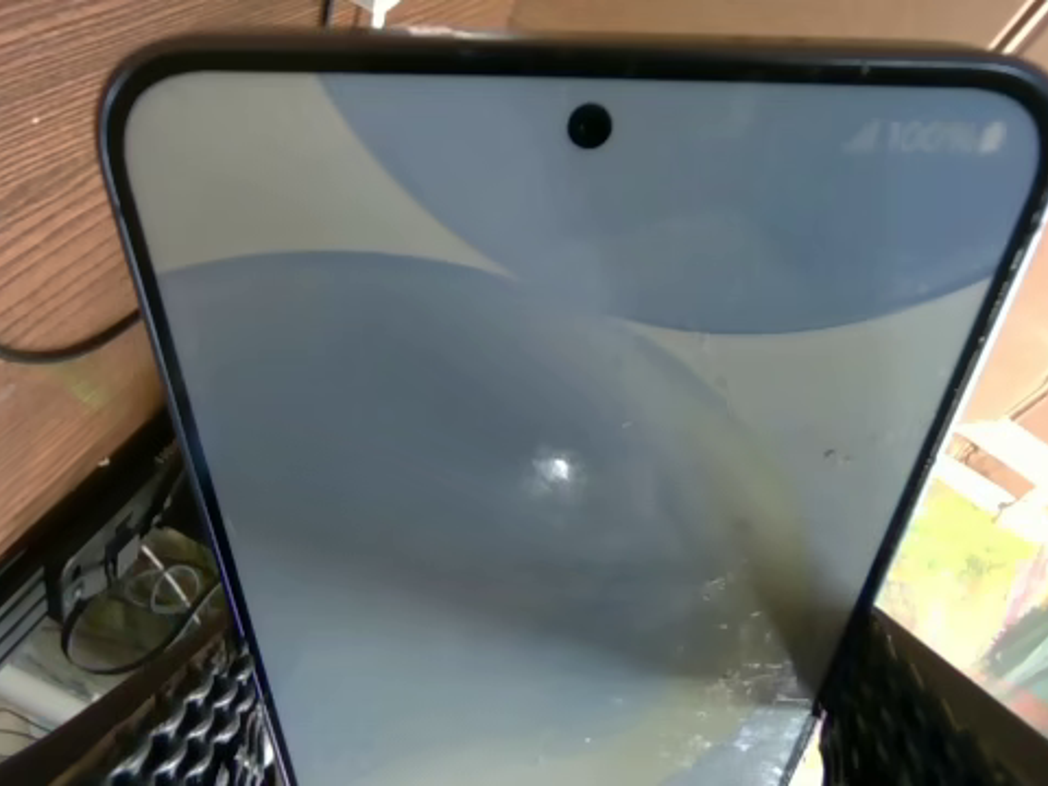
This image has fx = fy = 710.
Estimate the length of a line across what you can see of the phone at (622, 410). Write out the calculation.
Real size ≈ 7.5 cm
Opposite edges: (173, 410), (953, 410)
Size in pixels = 953 - 173 = 780 px
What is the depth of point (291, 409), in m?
0.07
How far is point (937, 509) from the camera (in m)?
1.00
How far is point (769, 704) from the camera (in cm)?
9.3
